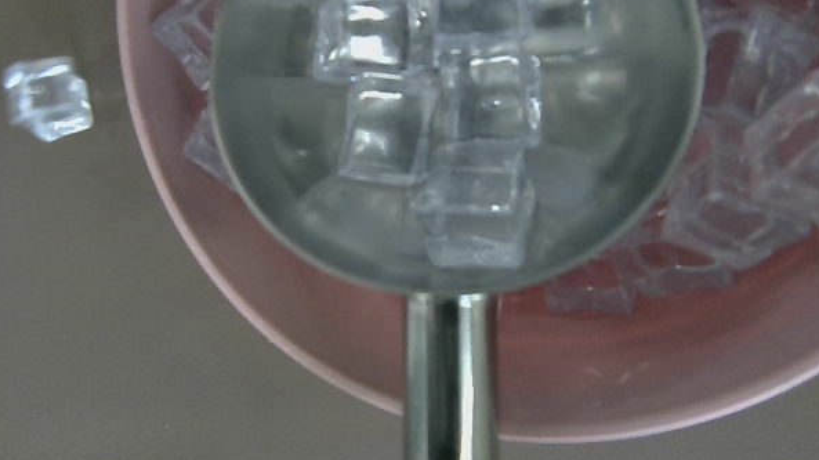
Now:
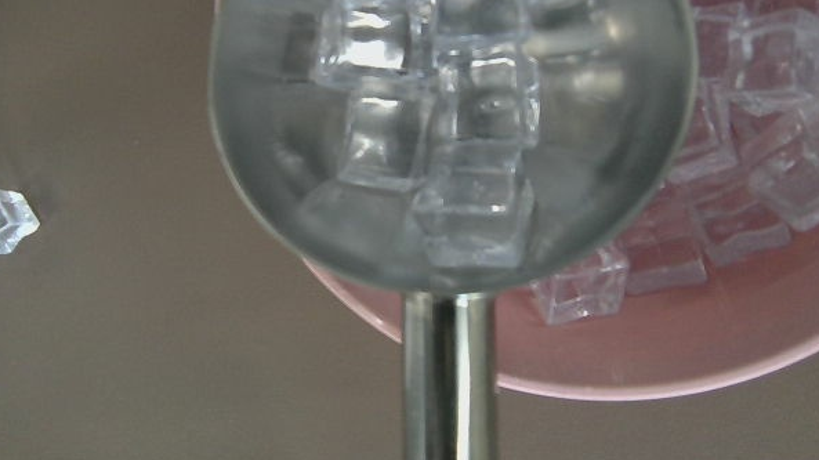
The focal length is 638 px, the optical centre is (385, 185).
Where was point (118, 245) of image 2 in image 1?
[38, 229]
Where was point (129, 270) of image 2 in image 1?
[51, 257]
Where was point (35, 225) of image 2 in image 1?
out of view
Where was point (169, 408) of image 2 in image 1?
[96, 411]
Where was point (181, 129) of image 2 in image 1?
[113, 100]
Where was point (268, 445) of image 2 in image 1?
[207, 453]
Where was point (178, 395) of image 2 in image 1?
[107, 398]
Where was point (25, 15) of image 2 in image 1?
out of view
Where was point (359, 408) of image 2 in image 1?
[309, 414]
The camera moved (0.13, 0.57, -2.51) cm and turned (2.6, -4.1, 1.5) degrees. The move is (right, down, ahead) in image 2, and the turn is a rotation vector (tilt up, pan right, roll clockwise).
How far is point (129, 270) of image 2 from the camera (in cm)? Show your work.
In image 1: (51, 257)
Lens distortion: small
With the camera's turn undone = (51, 257) rotated by (-2.6, 4.1, -1.5) degrees = (108, 291)
Disparity in x = 108 - 129 = -21 px
Pixels from centre = 108 - 385 = -277 px
Depth = (focal length * move right - pixels from centre * move ahead) / disparity = (638 * 0.13 - (-277) * (-2.51)) / (-21) = (82.94 - 695.27) / (-21) = -612.33 / (-21) = 29.2 cm
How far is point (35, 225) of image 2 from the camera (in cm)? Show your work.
In image 1: out of view, so can't triangulate
Estimated depth: about 30.1 cm
